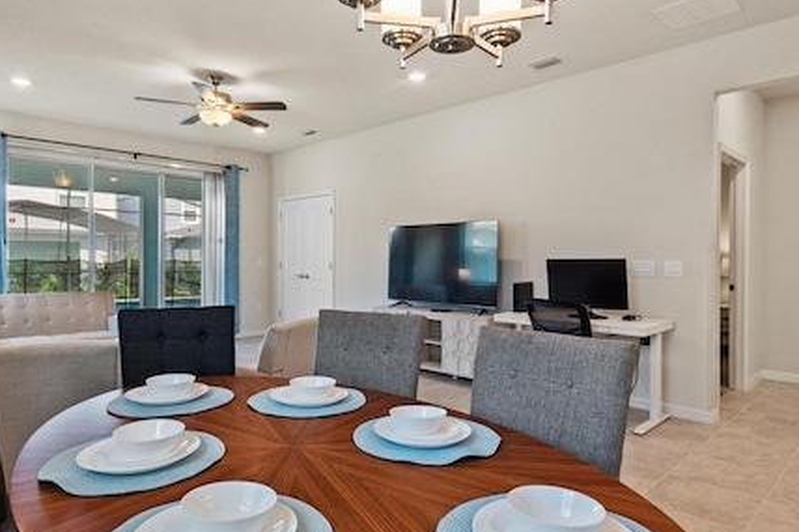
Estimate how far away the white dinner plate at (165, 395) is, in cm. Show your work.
Edge pixels: (122, 397), (209, 390)
True span ≈ 28.5 cm
Span in pixels = sqrt((209 - 122)^2 + (397 - 390)^2) = 87 px
Focal length ≈ 500 px
Distance = focal length * true span / span in pixels = 500 * 28.5 / 87 = 163.8 cm
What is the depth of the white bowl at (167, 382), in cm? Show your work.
Edge pixels: (144, 381), (195, 382)
True span ≈ 16.9 cm
Span in pixels = sqrt((195 - 144)^2 + (382 - 381)^2) = 51 px
Distance = focal length * true span / span in pixels = 500 * 16.9 / 51 = 165.7 cm
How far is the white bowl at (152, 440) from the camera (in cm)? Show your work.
Edge pixels: (111, 440), (186, 432)
True span ≈ 17.9 cm
Span in pixels = sqrt((186 - 111)^2 + (440 - 432)^2) = 75 px
Distance = focal length * true span / span in pixels = 500 * 17.9 / 75 = 119.3 cm
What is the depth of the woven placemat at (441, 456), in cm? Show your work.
Edge pixels: (352, 441), (501, 441)
True span ≈ 36.8 cm
Span in pixels = 501 - 352 = 149 px
Distance = focal length * true span / span in pixels = 500 * 36.8 / 149 = 123.5 cm
